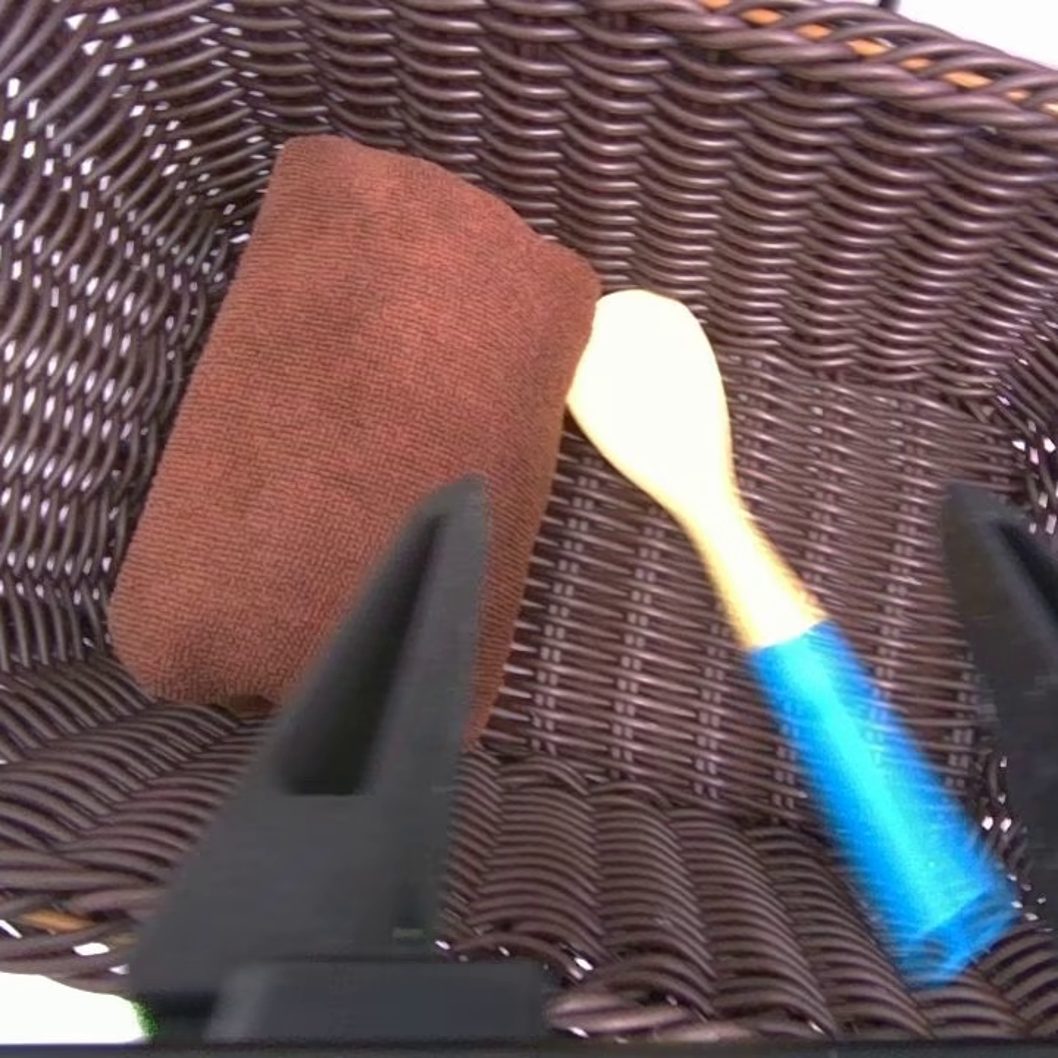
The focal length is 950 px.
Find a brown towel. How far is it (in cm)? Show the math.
Location: (403, 321)
Endpoints: (184, 401), (546, 492)
Size in pixels = √((546 − 184)² + (492 − 401)²) = 373 px
Physical size ≈ 7.6 cm
Distance = focal length × physical size / size in pixels = 950 × 7.6 / 373 = 19.4 cm
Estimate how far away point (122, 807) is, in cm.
17.3
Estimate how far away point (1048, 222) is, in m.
0.213
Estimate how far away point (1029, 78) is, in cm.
19.1
